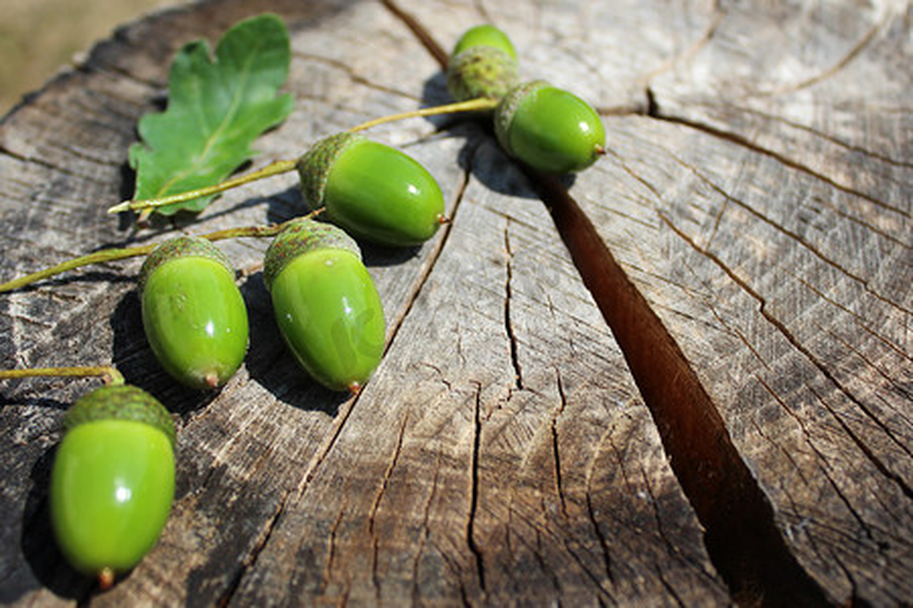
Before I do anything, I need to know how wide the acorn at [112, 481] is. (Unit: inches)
0.7 in
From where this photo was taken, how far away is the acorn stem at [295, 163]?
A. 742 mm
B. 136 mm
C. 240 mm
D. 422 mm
C. 240 mm
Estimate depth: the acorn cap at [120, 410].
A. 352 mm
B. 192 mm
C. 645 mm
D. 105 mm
B. 192 mm
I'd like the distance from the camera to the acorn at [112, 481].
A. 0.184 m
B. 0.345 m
A. 0.184 m
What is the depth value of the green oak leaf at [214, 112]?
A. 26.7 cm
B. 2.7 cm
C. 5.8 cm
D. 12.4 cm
A. 26.7 cm
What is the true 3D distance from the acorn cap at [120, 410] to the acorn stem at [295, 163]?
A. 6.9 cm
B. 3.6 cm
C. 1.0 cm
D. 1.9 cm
A. 6.9 cm
